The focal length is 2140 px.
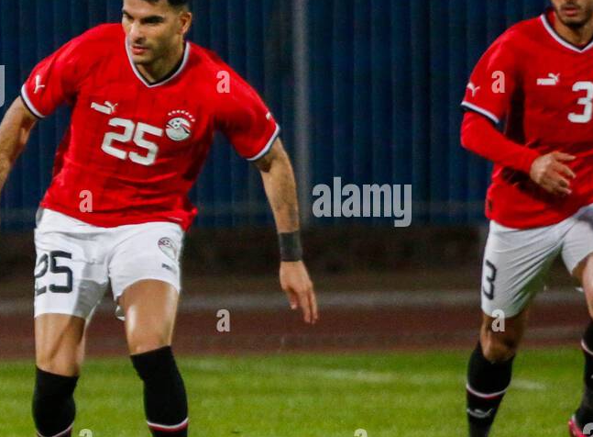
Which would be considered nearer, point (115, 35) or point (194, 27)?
point (115, 35)

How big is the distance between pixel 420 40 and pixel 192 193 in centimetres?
269

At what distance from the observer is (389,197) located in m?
20.7

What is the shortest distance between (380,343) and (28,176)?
5.74 metres

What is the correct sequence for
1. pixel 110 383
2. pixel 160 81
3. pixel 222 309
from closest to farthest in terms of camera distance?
pixel 160 81
pixel 110 383
pixel 222 309

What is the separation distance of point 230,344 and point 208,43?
506 cm

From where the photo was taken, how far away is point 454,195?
2090 cm

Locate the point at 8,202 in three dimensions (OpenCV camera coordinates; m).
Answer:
(-2.80, -0.16, 20.90)

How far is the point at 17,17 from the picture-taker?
20.7 m

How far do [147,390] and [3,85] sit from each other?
13.5 m

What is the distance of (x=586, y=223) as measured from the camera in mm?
8539

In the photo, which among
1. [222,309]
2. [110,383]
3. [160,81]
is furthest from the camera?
[222,309]

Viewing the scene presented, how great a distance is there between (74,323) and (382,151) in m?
13.4

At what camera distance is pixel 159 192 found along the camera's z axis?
7.64m

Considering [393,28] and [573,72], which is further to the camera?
[393,28]

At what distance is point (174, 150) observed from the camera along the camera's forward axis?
7.60 m

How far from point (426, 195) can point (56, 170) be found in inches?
518

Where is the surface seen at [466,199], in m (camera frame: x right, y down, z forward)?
(1.66, -0.18, 20.90)

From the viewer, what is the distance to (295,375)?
14.0 meters

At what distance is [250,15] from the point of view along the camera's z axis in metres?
20.8

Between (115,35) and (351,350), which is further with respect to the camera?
(351,350)

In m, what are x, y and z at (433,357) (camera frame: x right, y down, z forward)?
(0.97, 0.98, 15.12)

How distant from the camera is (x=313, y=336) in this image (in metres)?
16.8
